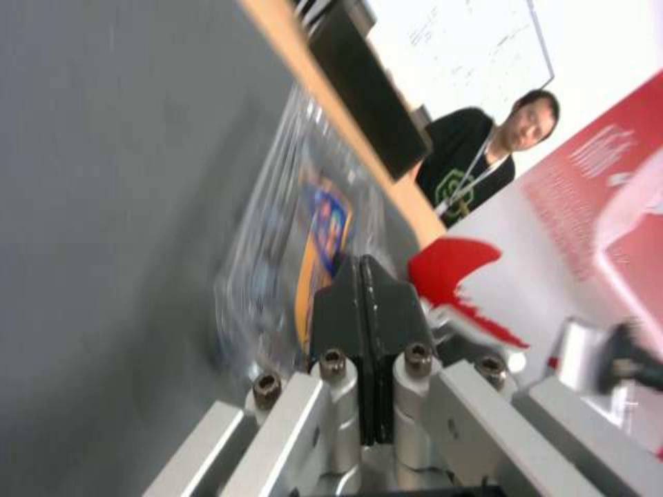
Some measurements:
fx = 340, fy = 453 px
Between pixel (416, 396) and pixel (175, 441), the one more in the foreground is pixel (416, 396).
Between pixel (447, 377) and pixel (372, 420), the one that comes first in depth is pixel (447, 377).
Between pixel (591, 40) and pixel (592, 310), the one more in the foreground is pixel (592, 310).
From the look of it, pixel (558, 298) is 28.1 centimeters from the camera.
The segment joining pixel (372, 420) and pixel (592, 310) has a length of 24.9 centimeters.
